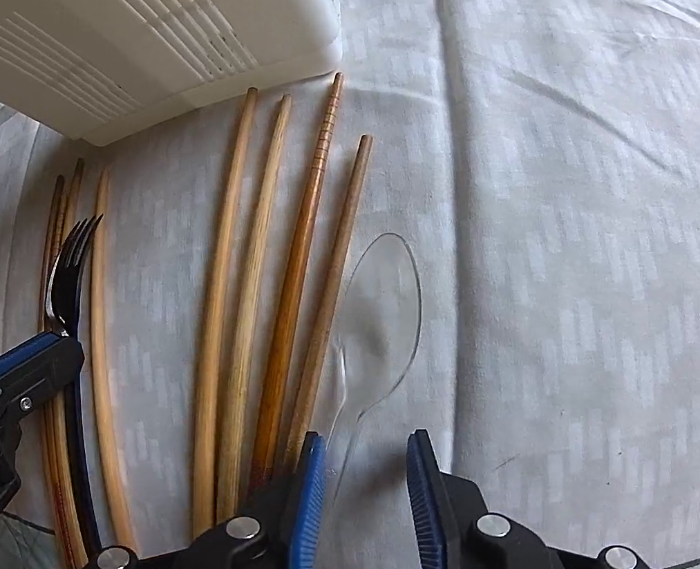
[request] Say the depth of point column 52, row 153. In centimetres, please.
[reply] 20 centimetres
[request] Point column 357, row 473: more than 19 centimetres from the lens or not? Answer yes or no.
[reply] No
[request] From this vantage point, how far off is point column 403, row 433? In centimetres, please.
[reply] 13 centimetres
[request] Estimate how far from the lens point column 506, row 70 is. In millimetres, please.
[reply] 140 millimetres
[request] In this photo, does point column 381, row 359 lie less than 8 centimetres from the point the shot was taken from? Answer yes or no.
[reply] No
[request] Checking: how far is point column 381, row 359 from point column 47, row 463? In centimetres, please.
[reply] 17 centimetres
